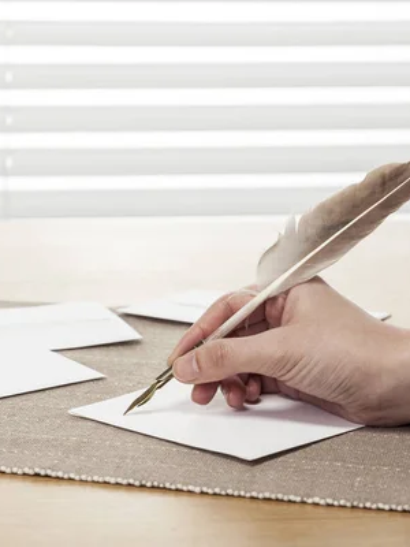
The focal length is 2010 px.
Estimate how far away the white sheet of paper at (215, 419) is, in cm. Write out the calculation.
Endpoints: (70, 411), (361, 426)
Physical size: about 16.4 cm
Size in pixels = sqrt((361 - 70)^2 + (426 - 411)^2) = 291 px
Depth = focal length * physical size / size in pixels = 2010 * 16.4 / 291 = 113.3 cm
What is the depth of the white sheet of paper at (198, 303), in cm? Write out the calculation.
Endpoints: (116, 309), (390, 315)
Physical size: about 19.8 cm
Size in pixels = sqrt((390 - 116)^2 + (315 - 309)^2) = 274 px
Depth = focal length * physical size / size in pixels = 2010 * 19.8 / 274 = 145.2 cm
